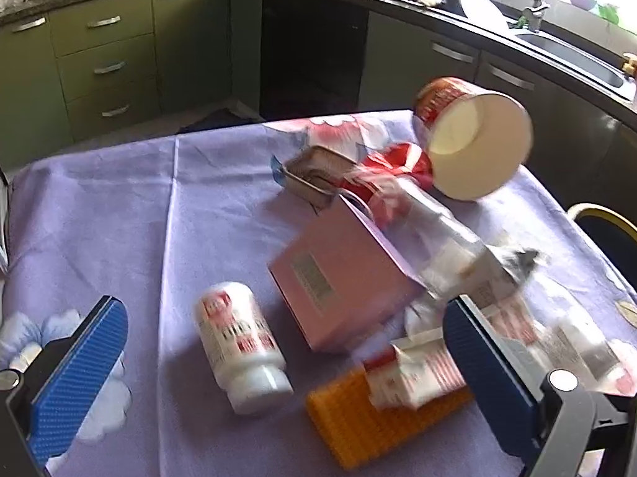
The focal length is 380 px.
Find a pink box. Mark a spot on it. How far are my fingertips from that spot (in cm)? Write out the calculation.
Where the fingertips would meet: pixel (284, 294), depth ≈ 13.1 cm
Pink box: pixel (341, 276), depth ≈ 24.0 cm
Ahead = object depth - fingertip depth = 24.0 - 13.1 = 10.9 cm
Right of the fingertips ≈ 3.6 cm
Down from the fingertips ≈ 1.8 cm
Distance = sqrt(ahead^2 + right^2 + down^2) = sqrt(10.9^2 + 3.6^2 + 1.8^2) = 11.6 cm
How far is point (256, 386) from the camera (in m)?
0.20
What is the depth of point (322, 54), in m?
1.33
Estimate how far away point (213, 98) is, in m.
1.96
